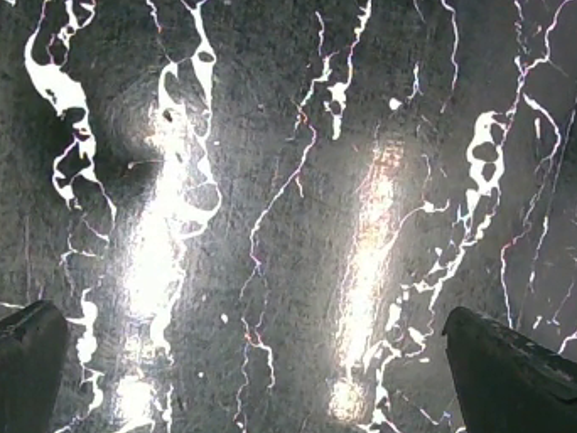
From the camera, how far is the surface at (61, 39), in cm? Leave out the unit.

26.3

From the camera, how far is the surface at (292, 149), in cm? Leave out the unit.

31.0

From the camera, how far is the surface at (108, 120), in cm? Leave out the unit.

27.6

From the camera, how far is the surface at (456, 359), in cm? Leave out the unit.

14.6

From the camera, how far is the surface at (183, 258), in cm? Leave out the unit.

30.0

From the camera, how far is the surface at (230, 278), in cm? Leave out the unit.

31.1

